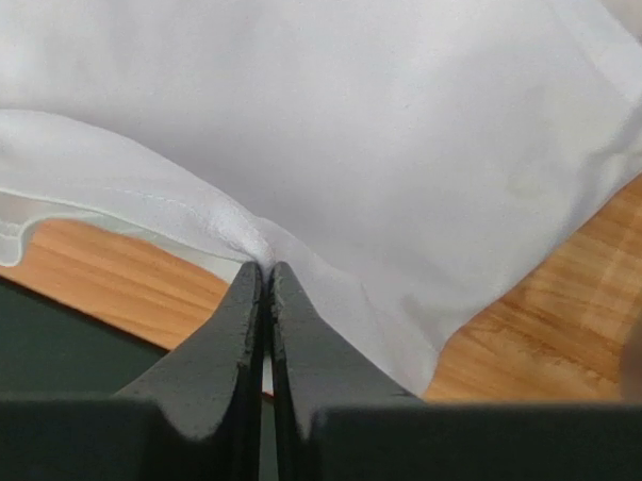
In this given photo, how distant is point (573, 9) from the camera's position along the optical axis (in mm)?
238

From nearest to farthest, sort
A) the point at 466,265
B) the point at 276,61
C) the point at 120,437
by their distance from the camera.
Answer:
the point at 120,437
the point at 276,61
the point at 466,265

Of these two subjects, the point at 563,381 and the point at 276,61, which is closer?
the point at 276,61

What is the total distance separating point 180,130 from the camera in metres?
0.238

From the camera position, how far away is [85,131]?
8.71 inches

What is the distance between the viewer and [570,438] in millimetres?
34

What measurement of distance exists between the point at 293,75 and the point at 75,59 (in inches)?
3.01

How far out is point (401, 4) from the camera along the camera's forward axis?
23.4 cm

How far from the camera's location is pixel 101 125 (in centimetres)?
23.5

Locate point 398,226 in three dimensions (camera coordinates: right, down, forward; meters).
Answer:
(0.027, -0.006, 0.251)

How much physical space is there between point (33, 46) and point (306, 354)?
186 mm

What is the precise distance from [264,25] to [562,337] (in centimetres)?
15.8

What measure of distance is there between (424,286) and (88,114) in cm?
13.5

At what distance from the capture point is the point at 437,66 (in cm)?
23.9

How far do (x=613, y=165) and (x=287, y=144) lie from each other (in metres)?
0.116

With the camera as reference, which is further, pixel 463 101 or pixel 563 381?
pixel 563 381

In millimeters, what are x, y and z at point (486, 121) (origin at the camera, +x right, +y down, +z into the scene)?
(58, -42, 244)

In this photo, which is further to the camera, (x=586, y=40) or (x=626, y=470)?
(x=586, y=40)

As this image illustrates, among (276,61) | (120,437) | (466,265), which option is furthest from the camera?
(466,265)

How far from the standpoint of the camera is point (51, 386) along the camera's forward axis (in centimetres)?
25.4

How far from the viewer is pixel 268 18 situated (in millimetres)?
232

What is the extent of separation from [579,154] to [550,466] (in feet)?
0.768

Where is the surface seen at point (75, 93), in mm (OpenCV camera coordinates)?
(-87, -52, 233)
